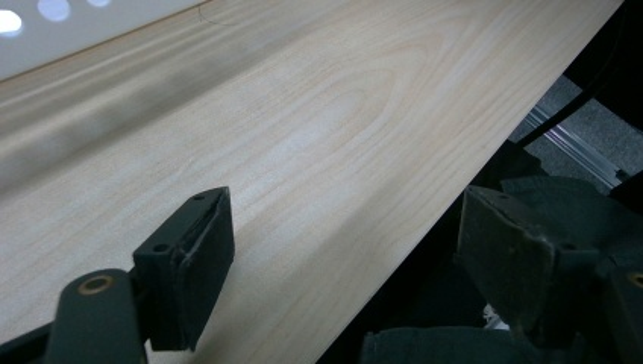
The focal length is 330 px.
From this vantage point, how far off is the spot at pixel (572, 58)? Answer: 19.9 centimetres
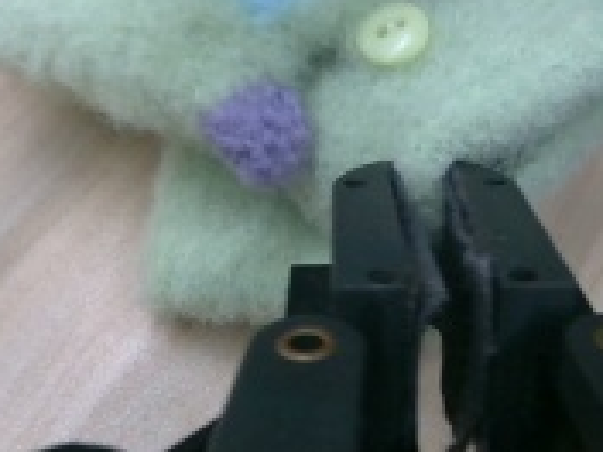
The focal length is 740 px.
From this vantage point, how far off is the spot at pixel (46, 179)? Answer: 14.9 centimetres
